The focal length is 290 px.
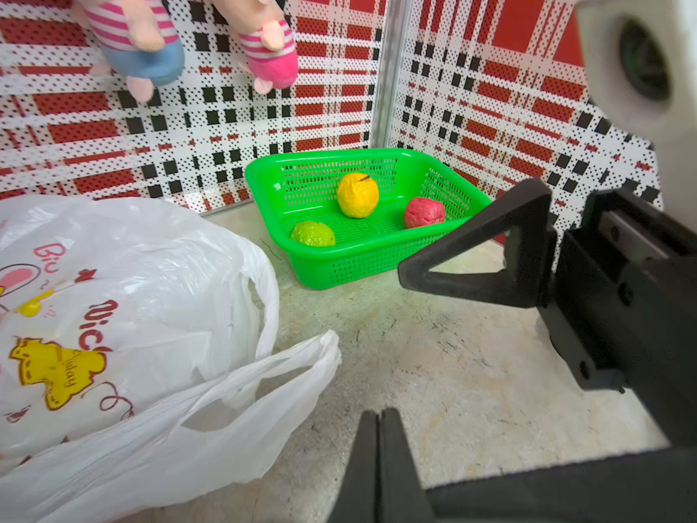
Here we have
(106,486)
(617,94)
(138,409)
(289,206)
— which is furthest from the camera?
(289,206)

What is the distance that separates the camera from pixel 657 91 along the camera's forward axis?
56mm

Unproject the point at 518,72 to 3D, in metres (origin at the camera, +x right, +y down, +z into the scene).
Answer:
(0.312, -0.323, 0.503)

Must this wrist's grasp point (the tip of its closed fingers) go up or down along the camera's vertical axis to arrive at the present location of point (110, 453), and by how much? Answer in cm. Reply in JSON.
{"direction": "down", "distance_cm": 6.9}

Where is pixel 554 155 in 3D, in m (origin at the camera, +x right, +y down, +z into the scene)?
(0.385, -0.185, 0.507)

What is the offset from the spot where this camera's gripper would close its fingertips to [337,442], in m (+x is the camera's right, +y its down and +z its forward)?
(-0.019, 0.117, 0.196)

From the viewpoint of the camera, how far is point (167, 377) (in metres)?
0.282

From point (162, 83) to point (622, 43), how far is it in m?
0.430

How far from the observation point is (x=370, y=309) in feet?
1.378

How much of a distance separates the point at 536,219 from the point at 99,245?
405 mm

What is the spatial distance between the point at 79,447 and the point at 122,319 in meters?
0.105

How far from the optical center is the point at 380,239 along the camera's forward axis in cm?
37.3

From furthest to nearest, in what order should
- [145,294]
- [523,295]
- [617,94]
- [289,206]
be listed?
[289,206]
[145,294]
[523,295]
[617,94]

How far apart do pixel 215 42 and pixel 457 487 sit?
0.582 m

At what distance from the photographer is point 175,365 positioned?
285 mm

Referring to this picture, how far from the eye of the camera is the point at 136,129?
0.462m

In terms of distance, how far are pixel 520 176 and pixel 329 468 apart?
0.579 meters

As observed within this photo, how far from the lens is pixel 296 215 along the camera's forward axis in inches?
22.39

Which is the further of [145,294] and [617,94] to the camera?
[145,294]

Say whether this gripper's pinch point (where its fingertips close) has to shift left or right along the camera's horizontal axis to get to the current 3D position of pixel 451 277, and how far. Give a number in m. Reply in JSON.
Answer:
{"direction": "right", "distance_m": 0.047}

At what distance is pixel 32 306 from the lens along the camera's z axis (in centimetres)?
28.9

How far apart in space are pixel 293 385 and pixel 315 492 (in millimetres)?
108

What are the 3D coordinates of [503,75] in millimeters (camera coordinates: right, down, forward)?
(294, -329, 524)

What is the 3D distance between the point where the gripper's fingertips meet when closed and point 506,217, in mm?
99

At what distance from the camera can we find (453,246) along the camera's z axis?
0.136 meters

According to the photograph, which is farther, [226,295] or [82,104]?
[82,104]

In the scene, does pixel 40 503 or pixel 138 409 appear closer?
pixel 40 503
